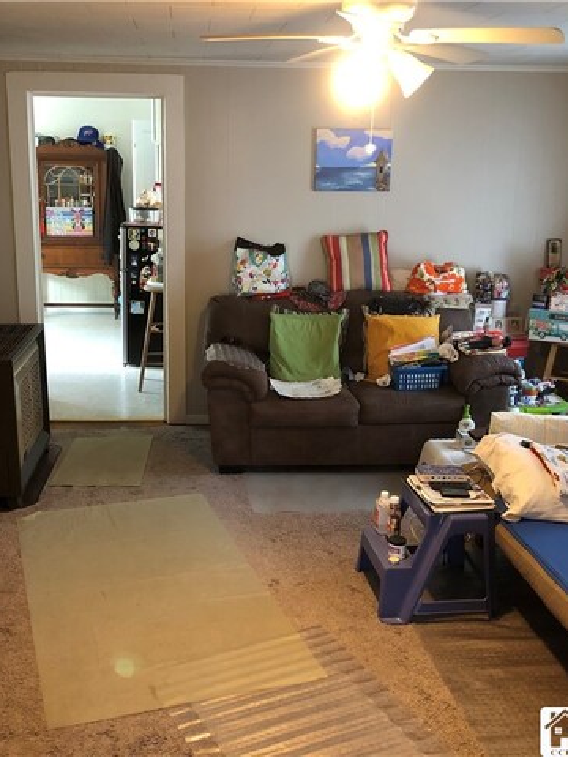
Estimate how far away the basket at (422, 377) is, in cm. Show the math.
Opposite edges: (390, 379), (445, 376)
Physical size ≈ 29.6 cm
Apparent size = √((445 − 390)² + (379 − 376)²) = 55 px
Focal length ≈ 790 px
Distance from the camera = focal length × physical size / apparent size = 790 × 29.6 / 55 = 425.2 cm
